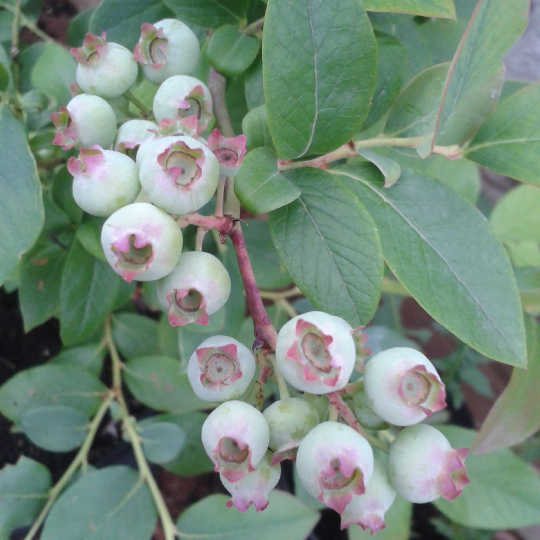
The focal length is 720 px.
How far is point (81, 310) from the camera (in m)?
0.169
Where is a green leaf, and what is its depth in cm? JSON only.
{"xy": [445, 259], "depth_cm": 13.0}
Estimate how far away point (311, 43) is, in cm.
12.1
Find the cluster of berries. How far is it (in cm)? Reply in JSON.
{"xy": [206, 291], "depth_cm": 11.3}
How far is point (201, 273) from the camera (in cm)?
11.2
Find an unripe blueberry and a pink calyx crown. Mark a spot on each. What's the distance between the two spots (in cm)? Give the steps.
Unripe blueberry: at (334, 464), depth ≈ 10.5 cm
Pink calyx crown: at (314, 353), depth ≈ 10.8 cm
Offset in the image plane ≈ 1.6 cm
Depth offset = 10.8 - 10.5 = 0.3 cm
Distance = sqrt(offset in the image plane^2 + depth offset^2) = sqrt(1.6^2 + 0.3^2) = 1.6 cm
